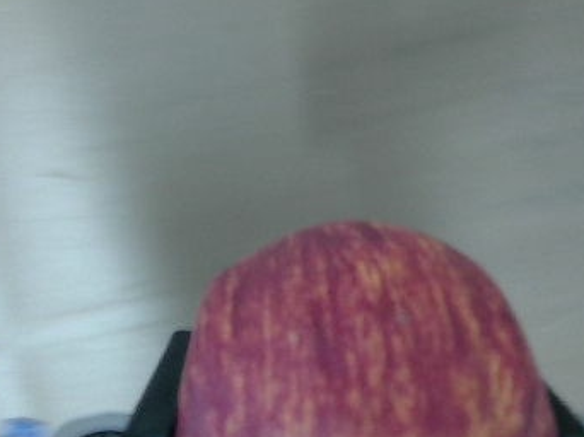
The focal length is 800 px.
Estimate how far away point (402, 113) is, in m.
0.268
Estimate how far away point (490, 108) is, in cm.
26.6
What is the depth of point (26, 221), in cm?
28.1
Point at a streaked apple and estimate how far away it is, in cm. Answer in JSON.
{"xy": [362, 390], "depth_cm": 10.5}
